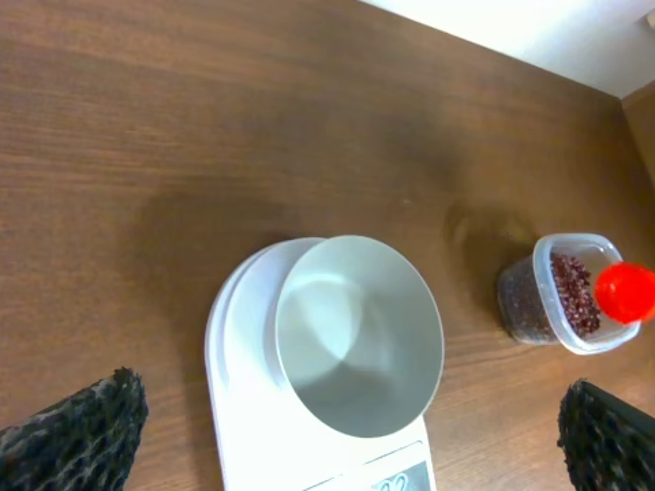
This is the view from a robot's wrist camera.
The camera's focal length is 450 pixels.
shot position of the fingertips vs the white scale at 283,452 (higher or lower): Higher.
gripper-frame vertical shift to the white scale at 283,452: Down: 0.160 m.
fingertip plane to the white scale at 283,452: 0.116 m.
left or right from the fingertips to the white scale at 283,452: Left.
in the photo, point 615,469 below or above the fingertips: Below.
